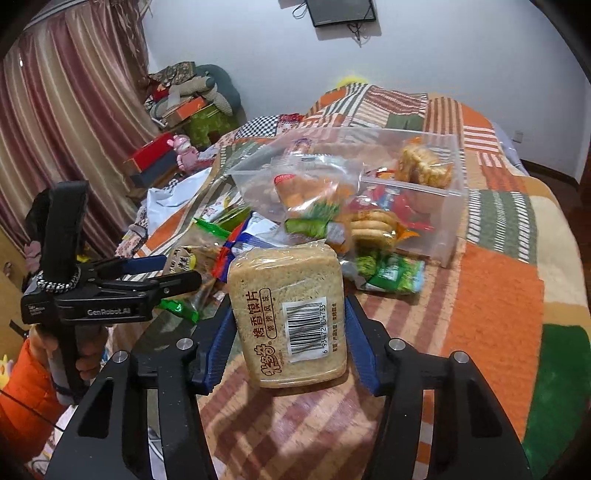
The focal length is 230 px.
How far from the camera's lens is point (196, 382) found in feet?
0.200

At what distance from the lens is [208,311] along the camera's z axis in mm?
195

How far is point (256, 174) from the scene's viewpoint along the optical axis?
237 mm

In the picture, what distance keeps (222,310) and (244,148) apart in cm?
39.3

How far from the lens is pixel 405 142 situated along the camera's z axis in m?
0.255

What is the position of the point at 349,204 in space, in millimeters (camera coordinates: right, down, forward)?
(45, -30, 162)

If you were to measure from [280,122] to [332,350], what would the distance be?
1.079m

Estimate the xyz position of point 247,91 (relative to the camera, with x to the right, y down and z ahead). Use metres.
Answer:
(-0.321, -1.200, 1.466)

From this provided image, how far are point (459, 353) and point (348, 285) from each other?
0.121 meters

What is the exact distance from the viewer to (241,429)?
0.105 meters

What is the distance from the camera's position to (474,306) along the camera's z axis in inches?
5.16

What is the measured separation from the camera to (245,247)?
18.0cm

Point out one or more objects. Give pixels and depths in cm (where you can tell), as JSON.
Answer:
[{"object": "clear plastic bin", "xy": [452, 206]}, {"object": "green packet", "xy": [391, 275], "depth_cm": 15.6}, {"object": "orange sleeve", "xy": [26, 380]}]

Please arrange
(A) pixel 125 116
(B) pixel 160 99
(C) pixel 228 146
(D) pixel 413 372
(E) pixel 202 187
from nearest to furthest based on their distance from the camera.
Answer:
1. (D) pixel 413 372
2. (C) pixel 228 146
3. (E) pixel 202 187
4. (A) pixel 125 116
5. (B) pixel 160 99

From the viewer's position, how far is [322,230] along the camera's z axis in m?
0.150

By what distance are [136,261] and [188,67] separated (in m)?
1.985

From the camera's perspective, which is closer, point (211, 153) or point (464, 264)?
point (464, 264)

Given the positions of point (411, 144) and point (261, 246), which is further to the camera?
point (411, 144)
